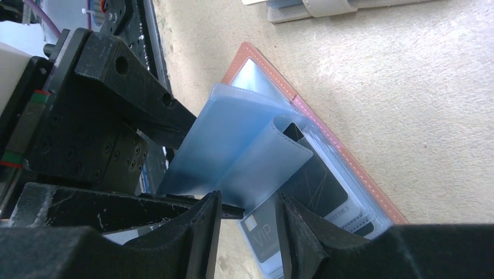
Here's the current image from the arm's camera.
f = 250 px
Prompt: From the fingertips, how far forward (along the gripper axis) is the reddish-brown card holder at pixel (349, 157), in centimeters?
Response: 1.4 cm

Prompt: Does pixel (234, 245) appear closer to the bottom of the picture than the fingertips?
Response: Yes

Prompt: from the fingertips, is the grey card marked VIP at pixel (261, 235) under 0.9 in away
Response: No

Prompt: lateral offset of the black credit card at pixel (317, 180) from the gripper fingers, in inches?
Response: 1.5 in right

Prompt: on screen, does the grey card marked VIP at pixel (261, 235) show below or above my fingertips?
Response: Below

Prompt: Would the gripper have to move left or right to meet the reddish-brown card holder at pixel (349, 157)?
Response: Right

